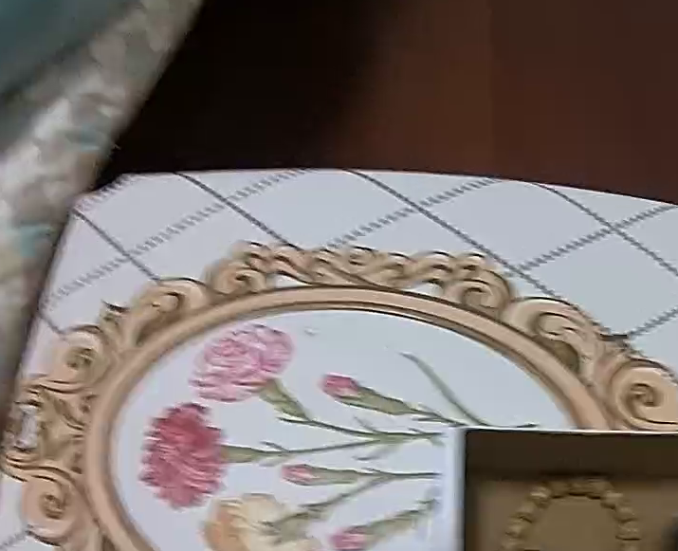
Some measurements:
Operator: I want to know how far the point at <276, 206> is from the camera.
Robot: The point at <276, 206> sits about 31.8 cm away.
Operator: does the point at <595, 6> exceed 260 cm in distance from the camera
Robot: no
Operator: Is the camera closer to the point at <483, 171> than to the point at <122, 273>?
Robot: no
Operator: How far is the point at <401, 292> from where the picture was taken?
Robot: It's about 28.2 cm away.
